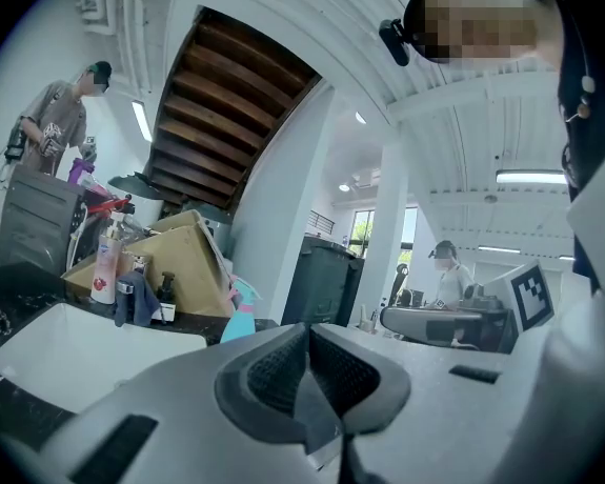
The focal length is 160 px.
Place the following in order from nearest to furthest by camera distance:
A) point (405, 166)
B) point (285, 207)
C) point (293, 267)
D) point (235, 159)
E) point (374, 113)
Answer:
point (293, 267), point (285, 207), point (374, 113), point (405, 166), point (235, 159)

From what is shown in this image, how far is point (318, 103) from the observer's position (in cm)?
124.3

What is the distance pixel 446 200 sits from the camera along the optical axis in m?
2.195

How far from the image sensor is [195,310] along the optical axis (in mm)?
445

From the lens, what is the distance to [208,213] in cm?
128.6

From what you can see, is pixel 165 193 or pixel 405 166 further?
pixel 165 193

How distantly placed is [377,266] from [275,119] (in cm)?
178.9

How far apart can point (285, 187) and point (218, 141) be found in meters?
1.159

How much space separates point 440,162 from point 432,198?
883 millimetres

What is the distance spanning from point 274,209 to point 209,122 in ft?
3.975

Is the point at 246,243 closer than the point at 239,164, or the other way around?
the point at 246,243

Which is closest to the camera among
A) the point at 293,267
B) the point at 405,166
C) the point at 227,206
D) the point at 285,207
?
the point at 293,267

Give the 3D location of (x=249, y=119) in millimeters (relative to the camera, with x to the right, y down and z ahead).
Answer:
(-540, -1275, 1377)

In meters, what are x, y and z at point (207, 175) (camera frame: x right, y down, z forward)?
(-1.239, -0.889, 1.832)

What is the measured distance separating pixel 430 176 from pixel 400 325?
2.933 meters

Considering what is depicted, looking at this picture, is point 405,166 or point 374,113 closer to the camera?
point 374,113

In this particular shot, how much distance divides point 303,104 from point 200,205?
1633 mm

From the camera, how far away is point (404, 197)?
138.3 centimetres

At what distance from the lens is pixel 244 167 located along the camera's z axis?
1.838 metres

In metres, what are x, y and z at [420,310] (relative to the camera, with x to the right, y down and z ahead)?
(0.111, 0.064, 0.121)

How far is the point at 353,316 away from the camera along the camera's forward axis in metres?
1.302

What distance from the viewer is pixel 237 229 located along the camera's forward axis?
1976mm

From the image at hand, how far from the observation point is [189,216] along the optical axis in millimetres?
781
